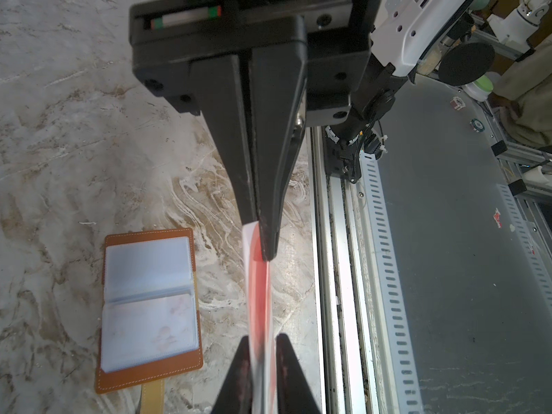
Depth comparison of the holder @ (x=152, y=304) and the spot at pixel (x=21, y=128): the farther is the spot at pixel (x=21, y=128).
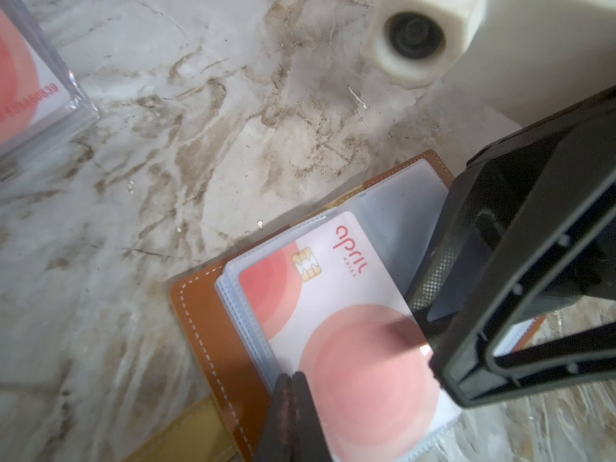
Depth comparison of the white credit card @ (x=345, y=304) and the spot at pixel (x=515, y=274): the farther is the white credit card @ (x=345, y=304).
